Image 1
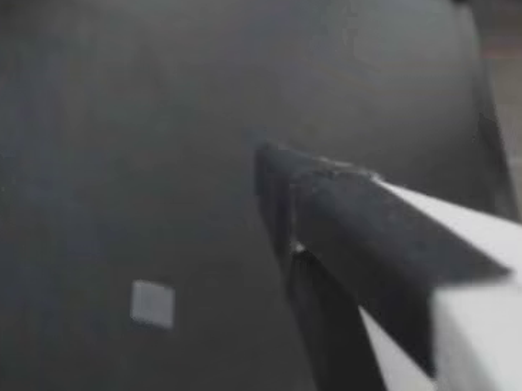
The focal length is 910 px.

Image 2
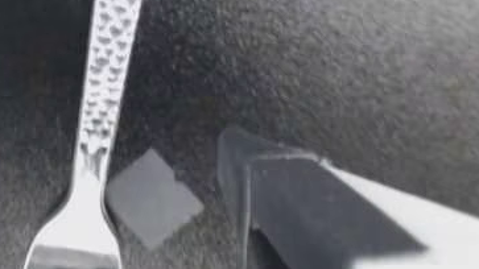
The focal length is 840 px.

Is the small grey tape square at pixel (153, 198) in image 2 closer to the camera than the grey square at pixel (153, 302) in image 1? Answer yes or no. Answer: yes
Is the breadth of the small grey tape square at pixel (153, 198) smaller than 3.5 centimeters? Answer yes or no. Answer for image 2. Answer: yes
